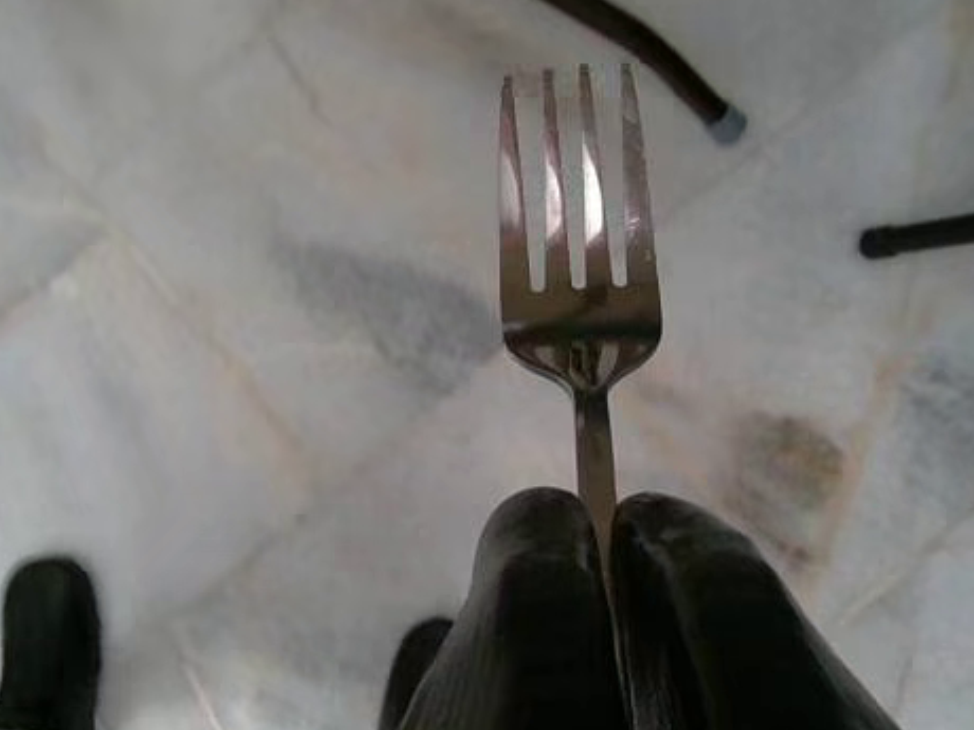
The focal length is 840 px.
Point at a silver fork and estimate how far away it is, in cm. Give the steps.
Pixel: (585, 337)
Endpoints: (504, 335), (660, 322)
Size in pixels = √((660 − 504)² + (335 − 322)²) = 157 px
Actual size ≈ 2.3 cm
Depth = focal length × actual size ÷ size in pixels = 840 × 2.3 ÷ 157 = 12.3 cm
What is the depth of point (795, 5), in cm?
66.4
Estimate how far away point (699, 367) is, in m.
0.649
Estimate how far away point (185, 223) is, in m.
0.671
